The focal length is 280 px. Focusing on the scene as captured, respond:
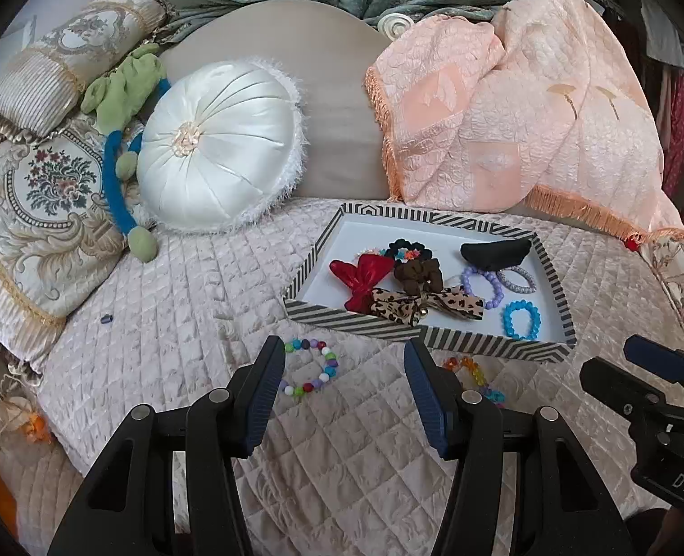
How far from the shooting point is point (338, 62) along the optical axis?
0.439m

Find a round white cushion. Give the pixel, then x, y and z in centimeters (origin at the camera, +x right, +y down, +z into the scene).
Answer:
[215, 150], at (-22.2, -22.4, 41.6)

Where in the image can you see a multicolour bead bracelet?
(330, 371)

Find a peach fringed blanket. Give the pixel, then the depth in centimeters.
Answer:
(518, 119), 38.5 centimeters

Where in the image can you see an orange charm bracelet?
(471,368)

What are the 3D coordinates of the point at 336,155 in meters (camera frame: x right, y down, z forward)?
(-0.012, -0.257, 0.545)

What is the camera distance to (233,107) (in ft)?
1.311

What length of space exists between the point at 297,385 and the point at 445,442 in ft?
0.692

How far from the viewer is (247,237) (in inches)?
18.17

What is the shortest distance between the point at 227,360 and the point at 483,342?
0.264 metres

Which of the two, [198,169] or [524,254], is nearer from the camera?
[524,254]

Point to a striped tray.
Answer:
(428, 336)

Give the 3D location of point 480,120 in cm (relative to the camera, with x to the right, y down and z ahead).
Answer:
(26.0, -29.5, 41.4)

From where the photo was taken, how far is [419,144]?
449 mm

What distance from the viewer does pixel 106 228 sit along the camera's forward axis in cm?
40.2

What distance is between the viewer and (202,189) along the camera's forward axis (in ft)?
1.400

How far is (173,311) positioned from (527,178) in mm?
636

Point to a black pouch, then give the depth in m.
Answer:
(493, 254), 0.332 m

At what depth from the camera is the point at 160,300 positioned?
35.4 cm

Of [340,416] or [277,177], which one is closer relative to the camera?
[340,416]

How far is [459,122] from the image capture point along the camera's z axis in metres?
0.414

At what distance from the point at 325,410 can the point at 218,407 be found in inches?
7.05

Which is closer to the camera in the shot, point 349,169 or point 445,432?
point 445,432
